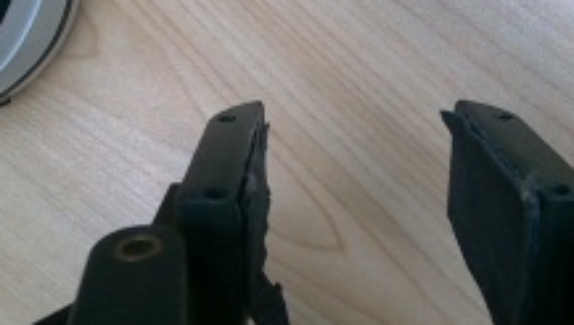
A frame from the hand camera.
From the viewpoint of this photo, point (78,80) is 14.0 centimetres away.
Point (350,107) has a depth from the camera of 13.8 centimetres.
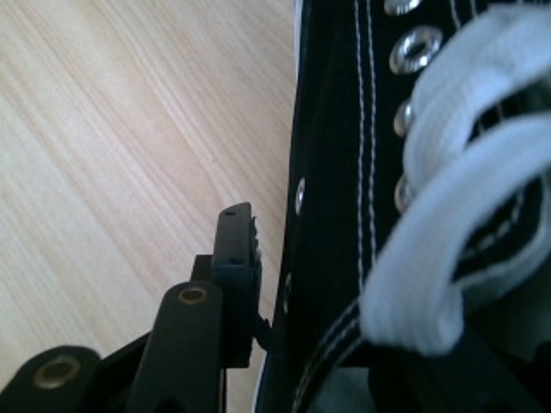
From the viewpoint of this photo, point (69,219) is 14.1 centimetres away.
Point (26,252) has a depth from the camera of 14.2 centimetres.
